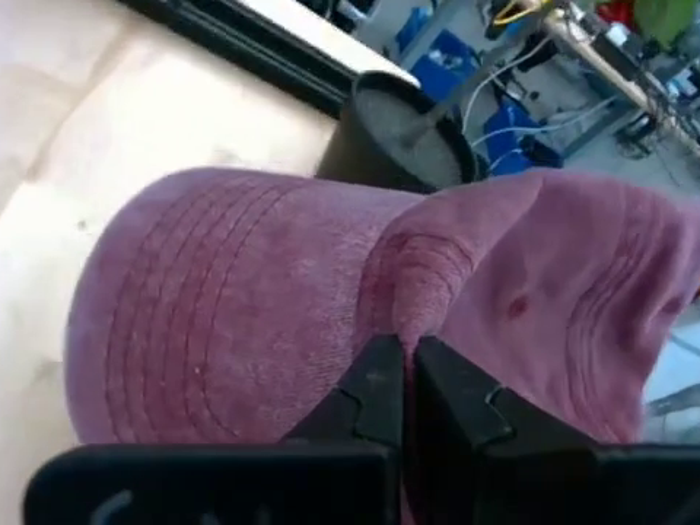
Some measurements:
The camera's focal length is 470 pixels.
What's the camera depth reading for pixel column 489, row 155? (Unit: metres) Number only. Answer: 2.706
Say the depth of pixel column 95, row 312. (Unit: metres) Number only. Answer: 0.126
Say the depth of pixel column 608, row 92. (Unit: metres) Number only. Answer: 2.665
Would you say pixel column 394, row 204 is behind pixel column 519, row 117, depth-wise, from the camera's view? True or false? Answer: False
